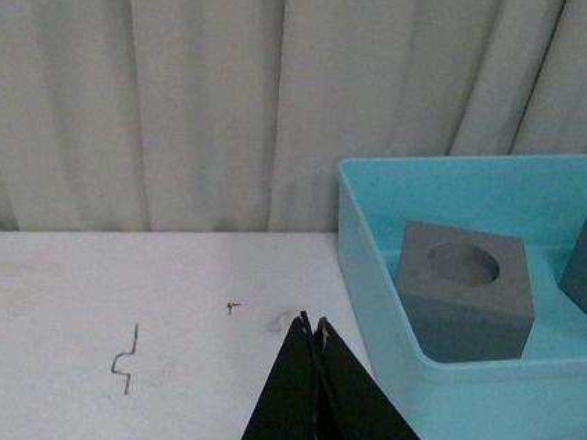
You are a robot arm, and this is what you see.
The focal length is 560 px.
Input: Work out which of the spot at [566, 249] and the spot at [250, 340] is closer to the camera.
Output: spot at [250, 340]
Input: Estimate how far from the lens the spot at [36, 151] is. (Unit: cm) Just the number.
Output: 48.3
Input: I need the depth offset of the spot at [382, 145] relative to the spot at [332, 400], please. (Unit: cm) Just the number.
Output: 44.0
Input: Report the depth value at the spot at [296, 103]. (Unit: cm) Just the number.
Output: 47.4
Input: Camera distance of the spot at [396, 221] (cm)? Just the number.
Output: 53.7
